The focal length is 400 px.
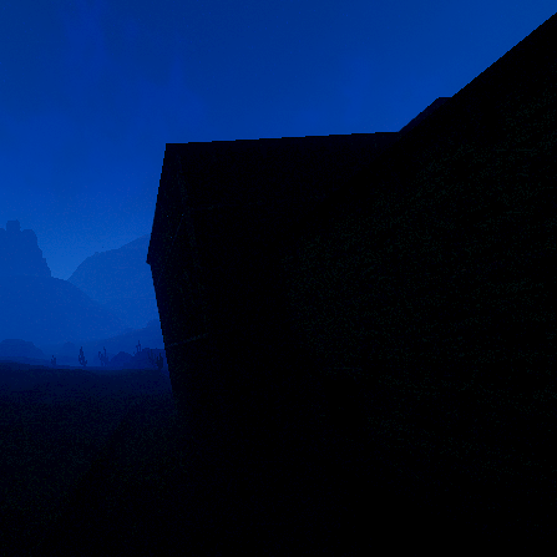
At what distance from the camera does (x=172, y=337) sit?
21.4 m

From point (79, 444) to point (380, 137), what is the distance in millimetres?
22274

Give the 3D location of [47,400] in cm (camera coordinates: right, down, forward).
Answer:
(-2097, 1107, 3384)

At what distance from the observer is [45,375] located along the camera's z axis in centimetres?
4598

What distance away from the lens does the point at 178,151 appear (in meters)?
12.8

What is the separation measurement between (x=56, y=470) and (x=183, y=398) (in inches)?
271

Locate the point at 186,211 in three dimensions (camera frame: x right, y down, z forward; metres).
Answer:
(-2.96, -2.14, 12.49)

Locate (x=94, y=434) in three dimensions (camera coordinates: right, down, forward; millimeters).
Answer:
(-12269, 10328, 24966)

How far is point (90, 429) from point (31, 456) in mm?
7355

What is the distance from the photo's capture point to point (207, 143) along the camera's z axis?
13.0 m

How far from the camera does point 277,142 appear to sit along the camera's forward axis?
1414 cm

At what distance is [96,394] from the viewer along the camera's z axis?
1513 inches

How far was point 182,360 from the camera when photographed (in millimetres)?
19029

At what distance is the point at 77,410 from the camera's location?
2955 cm

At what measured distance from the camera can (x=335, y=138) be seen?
15.0m
